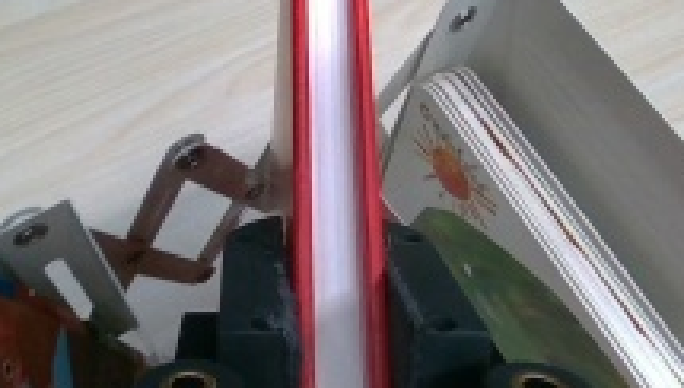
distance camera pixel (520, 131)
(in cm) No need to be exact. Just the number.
25
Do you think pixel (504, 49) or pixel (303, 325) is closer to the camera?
pixel (303, 325)
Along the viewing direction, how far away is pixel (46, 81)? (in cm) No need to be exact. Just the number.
37
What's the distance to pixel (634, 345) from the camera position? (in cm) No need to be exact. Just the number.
22
